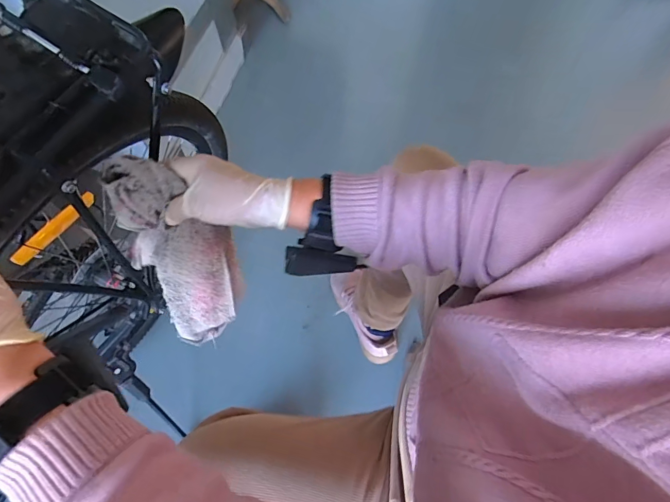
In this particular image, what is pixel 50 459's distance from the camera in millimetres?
212

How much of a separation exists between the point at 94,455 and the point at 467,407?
244mm

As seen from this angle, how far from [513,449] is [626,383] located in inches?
3.05

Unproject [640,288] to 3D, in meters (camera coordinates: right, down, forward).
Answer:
(0.159, 0.020, 0.205)

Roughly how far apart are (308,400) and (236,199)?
0.707 m

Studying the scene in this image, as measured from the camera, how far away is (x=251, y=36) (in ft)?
4.925

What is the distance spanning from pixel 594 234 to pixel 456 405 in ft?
0.523

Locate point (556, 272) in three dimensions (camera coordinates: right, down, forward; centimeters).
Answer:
(14.3, 1.4, 25.5)

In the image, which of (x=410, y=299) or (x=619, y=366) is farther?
(x=410, y=299)

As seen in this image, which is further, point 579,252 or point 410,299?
point 410,299

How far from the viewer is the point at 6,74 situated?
0.308 m

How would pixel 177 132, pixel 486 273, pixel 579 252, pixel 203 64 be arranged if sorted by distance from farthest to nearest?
pixel 203 64
pixel 177 132
pixel 486 273
pixel 579 252

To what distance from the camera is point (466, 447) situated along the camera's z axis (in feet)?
0.831

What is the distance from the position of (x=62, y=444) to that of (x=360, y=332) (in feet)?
2.261

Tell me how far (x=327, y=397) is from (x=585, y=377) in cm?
79.9

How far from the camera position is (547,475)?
0.701ft

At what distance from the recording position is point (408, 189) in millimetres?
350

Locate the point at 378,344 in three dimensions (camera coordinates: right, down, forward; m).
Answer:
(0.094, 0.205, 0.851)

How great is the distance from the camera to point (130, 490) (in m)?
0.212

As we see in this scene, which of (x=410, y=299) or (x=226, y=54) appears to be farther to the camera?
(x=226, y=54)

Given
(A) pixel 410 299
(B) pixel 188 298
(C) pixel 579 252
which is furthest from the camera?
(A) pixel 410 299

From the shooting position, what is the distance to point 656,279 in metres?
0.199

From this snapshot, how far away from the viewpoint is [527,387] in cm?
24.1
